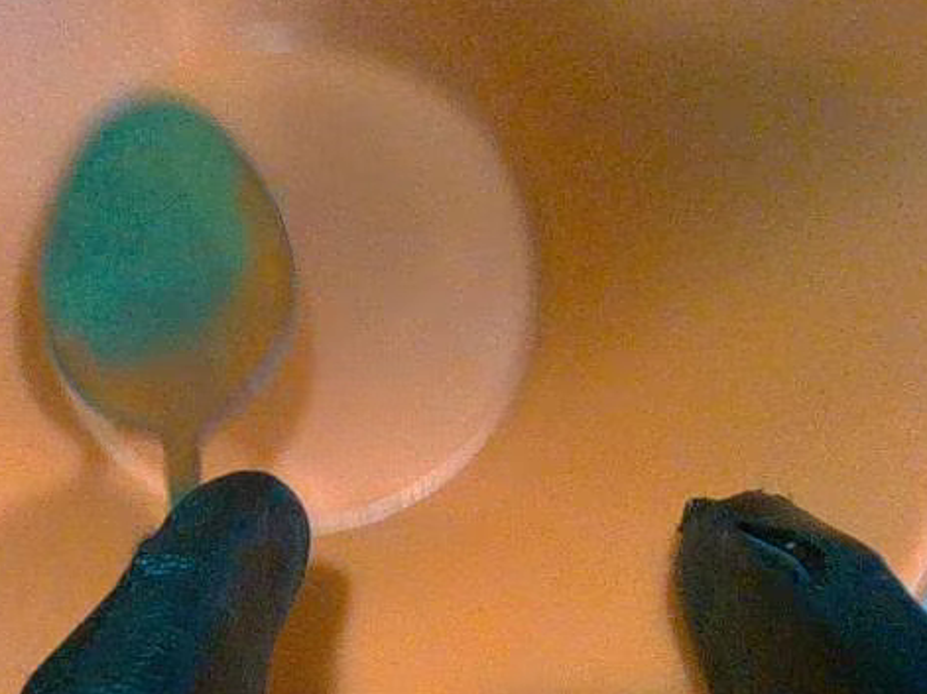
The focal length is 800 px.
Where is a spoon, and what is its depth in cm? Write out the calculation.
Pixel: (128, 315)
Opposite edges: (70, 169), (257, 387)
Size in pixels = √((257 − 70)² + (387 − 169)²) = 287 px
True size ≈ 5.1 cm
Distance from the camera = focal length × true size / size in pixels = 800 × 5.1 / 287 = 14.2 cm
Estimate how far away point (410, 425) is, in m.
0.151
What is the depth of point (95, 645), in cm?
6.5
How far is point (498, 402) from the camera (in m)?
0.152
